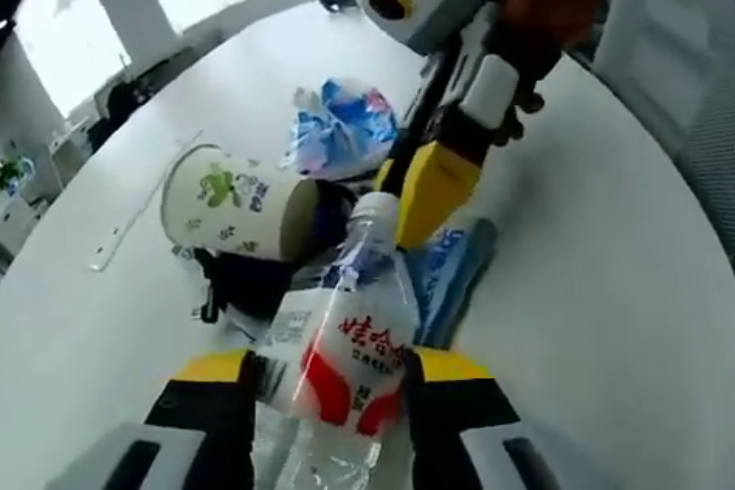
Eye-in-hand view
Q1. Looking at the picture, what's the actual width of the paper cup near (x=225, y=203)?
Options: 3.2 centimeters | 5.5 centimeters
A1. 5.5 centimeters

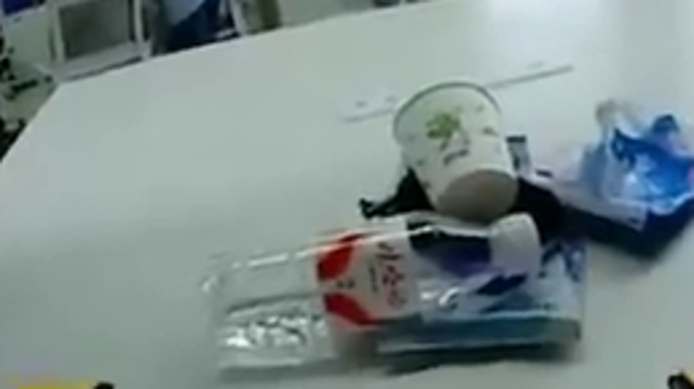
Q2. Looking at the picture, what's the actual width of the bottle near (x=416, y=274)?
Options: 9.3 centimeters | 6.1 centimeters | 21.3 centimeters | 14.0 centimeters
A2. 6.1 centimeters

